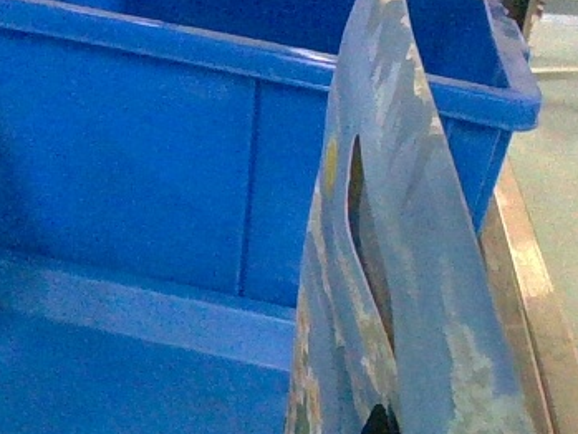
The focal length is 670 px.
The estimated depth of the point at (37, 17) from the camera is 337 millimetres.
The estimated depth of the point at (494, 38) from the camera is 423 millimetres.
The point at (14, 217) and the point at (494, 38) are 315 millimetres apart.
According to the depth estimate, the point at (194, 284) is 400 millimetres from the camera.
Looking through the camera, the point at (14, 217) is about 411 millimetres away.
